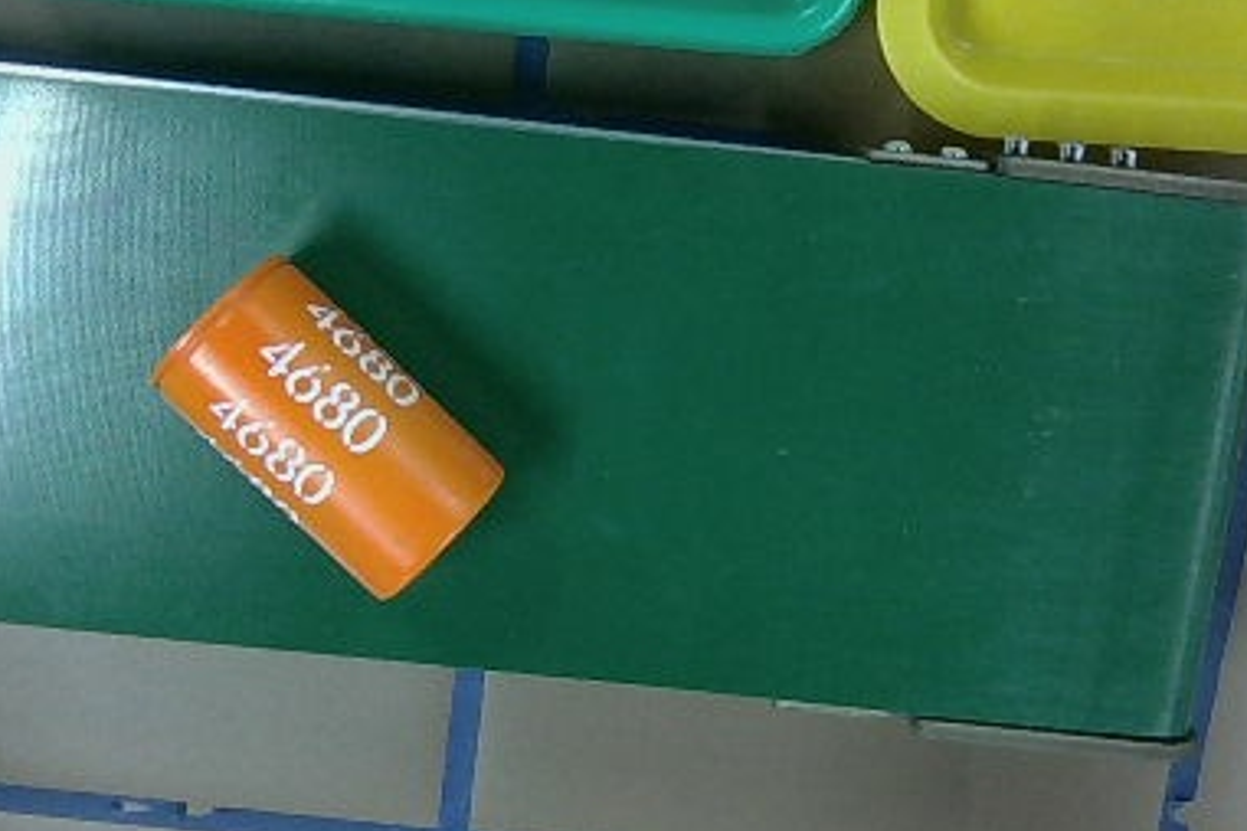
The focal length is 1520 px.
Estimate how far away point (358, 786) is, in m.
0.498
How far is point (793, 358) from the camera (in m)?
0.403
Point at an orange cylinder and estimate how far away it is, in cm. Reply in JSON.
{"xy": [279, 377], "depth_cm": 38.2}
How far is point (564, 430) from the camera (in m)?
0.407
